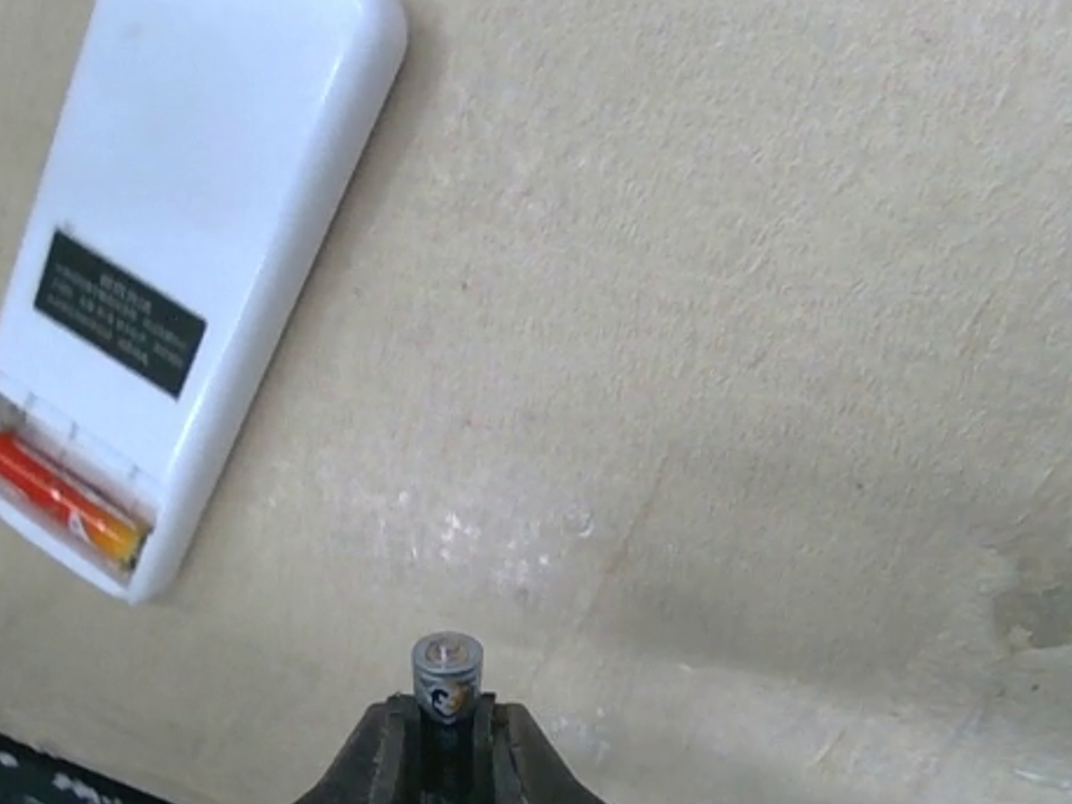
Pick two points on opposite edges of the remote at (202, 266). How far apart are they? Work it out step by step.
Physical size: about 5.4 cm
Edge pixels: (38, 194), (293, 306)
Size in the image = sqrt((293 - 38)^2 + (306 - 194)^2) = 279 px
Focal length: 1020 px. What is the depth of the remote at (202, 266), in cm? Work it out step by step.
Depth = focal length * physical size / size in the image = 1020 * 5.4 / 279 = 19.7 cm
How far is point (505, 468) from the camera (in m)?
0.194
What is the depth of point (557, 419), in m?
0.188
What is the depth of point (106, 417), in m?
0.201
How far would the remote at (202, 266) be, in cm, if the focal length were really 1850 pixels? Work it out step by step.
Depth = focal length * physical size / size in the image = 1850 * 5.4 / 279 = 35.8 cm
